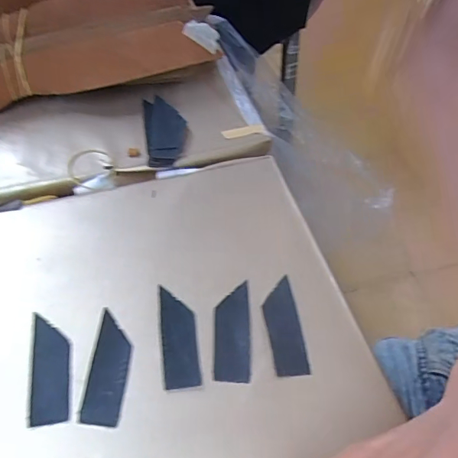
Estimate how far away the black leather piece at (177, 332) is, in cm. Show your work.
Endpoints: (161, 286), (171, 390)
Real size ≈ 6.5 cm
Size in the image = √((171 − 161)² + (390 − 286)²) = 104 px
Focal length ≈ 450 px
Distance from the camera = focal length × real size / size in the image = 450 × 6.5 / 104 = 28.1 cm
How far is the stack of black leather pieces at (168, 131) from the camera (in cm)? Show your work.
Endpoints: (157, 95), (165, 167)
Real size ≈ 6.3 cm
Size in the image = √((165 − 157)² + (167 − 95)²) = 72 px
Distance from the camera = focal length × real size / size in the image = 450 × 6.3 / 72 = 39.4 cm
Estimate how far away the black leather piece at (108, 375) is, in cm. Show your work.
Endpoints: (108, 310), (85, 424)
Real size ≈ 7.0 cm
Size in the image = √((108 − 85)² + (424 − 310)²) = 116 px
Distance from the camera = focal length × real size / size in the image = 450 × 7.0 / 116 = 27.2 cm
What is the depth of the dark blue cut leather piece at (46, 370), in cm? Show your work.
Endpoints: (40, 315), (36, 427)
Real size ≈ 6.7 cm
Size in the image = √((40 − 36)² + (427 − 315)²) = 112 px
Distance from the camera = focal length × real size / size in the image = 450 × 6.7 / 112 = 26.9 cm
